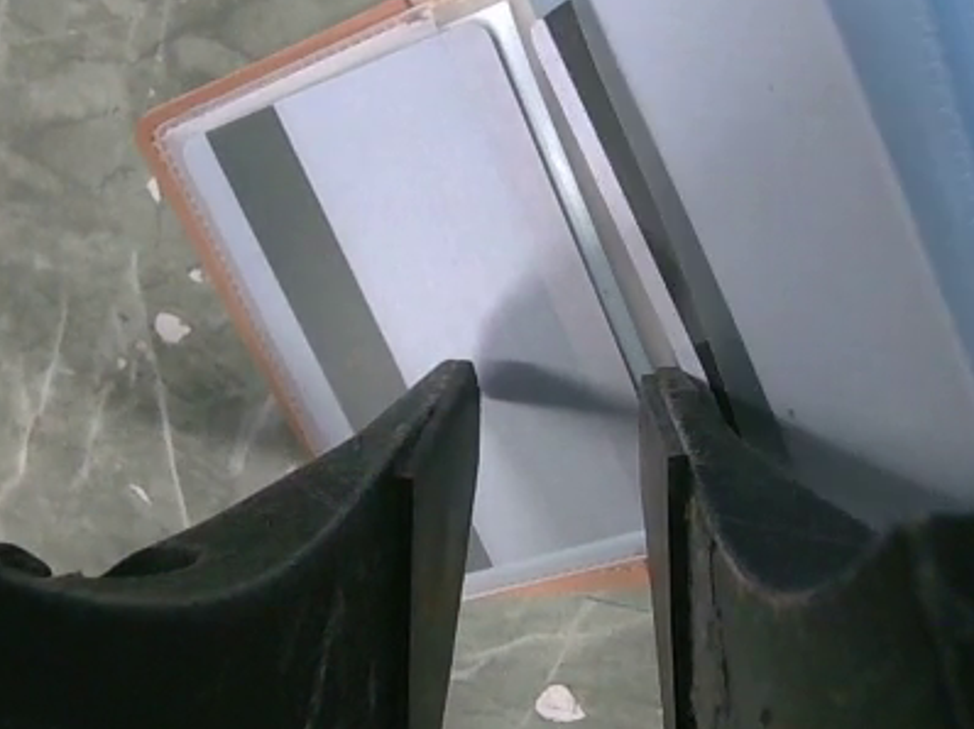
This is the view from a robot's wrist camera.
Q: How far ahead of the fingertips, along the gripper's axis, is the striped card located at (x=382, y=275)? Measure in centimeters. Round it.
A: 2 centimeters.
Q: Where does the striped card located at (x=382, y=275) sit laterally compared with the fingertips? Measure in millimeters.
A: Left 32 millimeters.
